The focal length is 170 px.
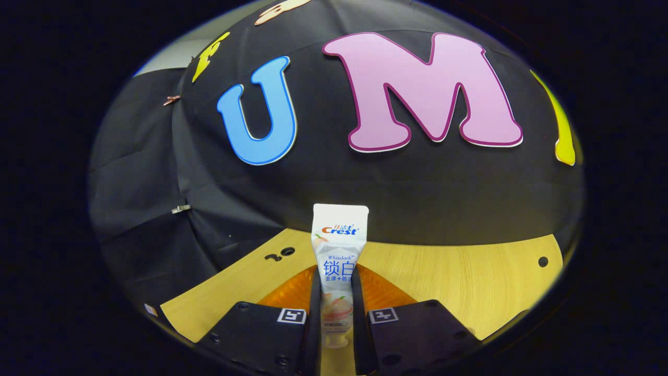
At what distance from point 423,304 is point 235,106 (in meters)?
0.590

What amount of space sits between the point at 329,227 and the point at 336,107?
0.935 feet

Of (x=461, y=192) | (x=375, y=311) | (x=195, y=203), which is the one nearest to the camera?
(x=375, y=311)

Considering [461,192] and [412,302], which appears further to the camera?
[461,192]

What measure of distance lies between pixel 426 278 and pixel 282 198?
498 millimetres

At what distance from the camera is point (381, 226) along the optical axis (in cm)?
44.9

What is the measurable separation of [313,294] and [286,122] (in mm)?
384

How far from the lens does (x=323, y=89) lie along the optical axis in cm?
28.5

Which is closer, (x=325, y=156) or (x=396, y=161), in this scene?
(x=396, y=161)

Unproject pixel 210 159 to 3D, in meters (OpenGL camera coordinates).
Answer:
(-0.523, 0.162, -0.557)

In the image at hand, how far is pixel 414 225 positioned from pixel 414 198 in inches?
3.94

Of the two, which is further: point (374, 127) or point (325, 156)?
point (325, 156)

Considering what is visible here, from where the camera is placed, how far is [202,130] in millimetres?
503

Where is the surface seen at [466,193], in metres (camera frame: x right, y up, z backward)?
(0.284, -0.001, -0.281)

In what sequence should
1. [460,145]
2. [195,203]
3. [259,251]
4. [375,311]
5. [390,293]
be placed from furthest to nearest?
[195,203] → [259,251] → [460,145] → [390,293] → [375,311]

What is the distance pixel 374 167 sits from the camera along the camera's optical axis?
0.341 m

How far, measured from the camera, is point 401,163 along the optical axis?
0.312 metres

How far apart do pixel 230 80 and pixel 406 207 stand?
668 mm

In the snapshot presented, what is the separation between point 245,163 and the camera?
1.608 ft

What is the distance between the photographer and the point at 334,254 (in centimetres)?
11.6

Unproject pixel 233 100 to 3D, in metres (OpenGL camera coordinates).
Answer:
(-0.304, 0.317, -0.369)

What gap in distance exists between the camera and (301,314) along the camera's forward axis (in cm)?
6.1

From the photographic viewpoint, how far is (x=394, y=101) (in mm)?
244
